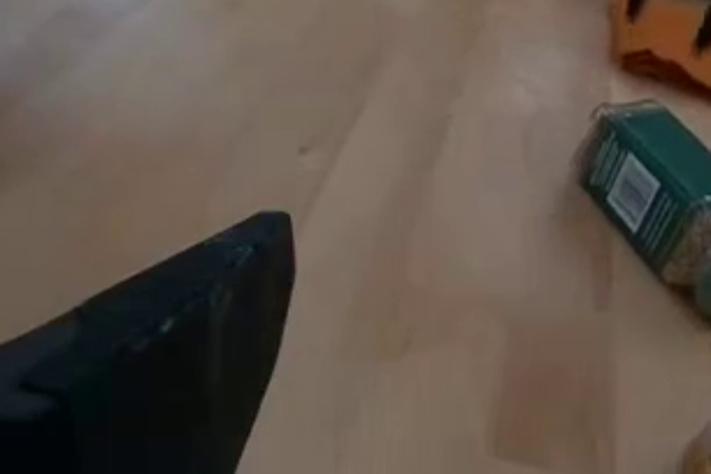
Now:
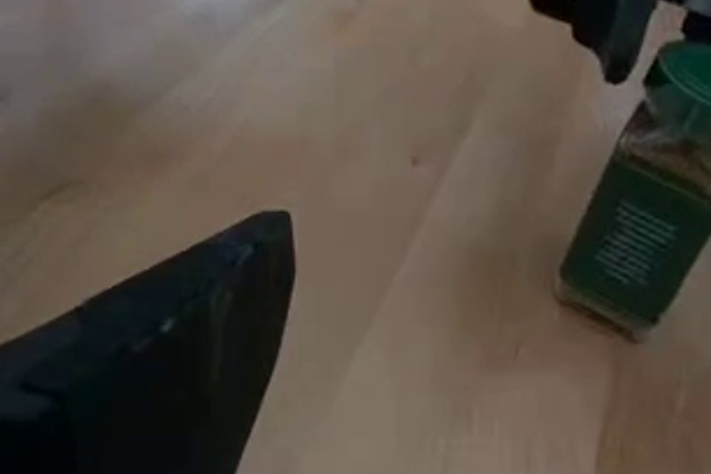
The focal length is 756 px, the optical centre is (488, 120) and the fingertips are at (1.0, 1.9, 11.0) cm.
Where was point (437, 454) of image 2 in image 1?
[333, 441]
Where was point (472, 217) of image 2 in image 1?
[362, 203]
